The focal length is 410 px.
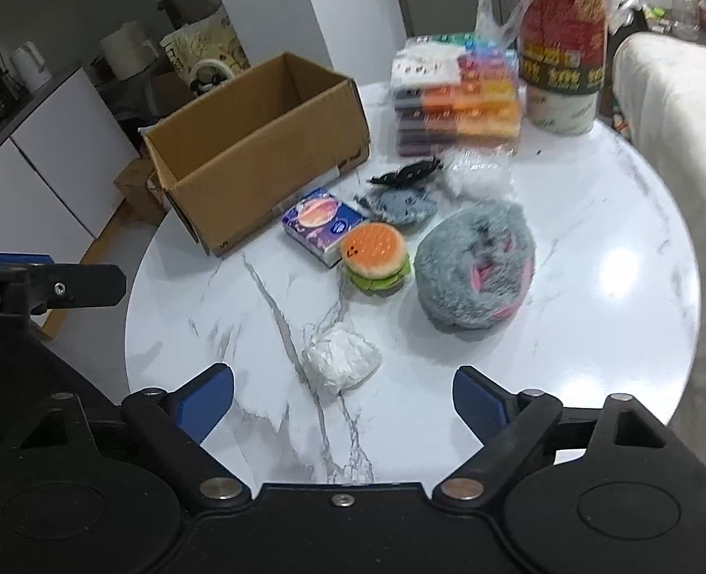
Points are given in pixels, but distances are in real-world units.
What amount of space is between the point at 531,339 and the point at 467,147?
210 mm

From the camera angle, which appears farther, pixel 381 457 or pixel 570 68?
pixel 570 68

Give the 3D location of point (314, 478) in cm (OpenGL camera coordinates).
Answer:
(-2.5, -12.8, -25.2)

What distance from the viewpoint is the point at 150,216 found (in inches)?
62.58

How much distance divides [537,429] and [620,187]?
355 mm

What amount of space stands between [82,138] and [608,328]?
75.16 inches

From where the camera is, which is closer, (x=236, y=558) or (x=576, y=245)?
(x=236, y=558)

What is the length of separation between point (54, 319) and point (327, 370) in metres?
1.725

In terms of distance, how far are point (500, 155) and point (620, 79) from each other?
1.086 meters

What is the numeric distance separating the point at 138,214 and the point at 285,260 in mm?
1677

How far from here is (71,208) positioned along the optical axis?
1.440 m

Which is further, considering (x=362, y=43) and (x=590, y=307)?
(x=362, y=43)

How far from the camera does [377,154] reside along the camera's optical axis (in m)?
0.433

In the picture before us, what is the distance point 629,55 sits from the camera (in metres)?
0.911

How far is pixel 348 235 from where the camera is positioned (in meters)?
0.335

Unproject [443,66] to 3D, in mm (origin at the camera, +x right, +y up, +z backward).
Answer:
(99, 236, -390)

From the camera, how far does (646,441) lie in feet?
0.224

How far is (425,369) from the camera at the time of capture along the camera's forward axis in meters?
0.281

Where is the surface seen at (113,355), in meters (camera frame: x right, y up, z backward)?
(-0.874, -0.261, -1.311)

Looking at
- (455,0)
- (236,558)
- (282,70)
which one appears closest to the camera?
(236,558)

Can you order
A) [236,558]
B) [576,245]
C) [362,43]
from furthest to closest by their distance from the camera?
[362,43], [576,245], [236,558]

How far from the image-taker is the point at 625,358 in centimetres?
24.1

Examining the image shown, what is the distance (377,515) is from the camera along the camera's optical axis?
53mm
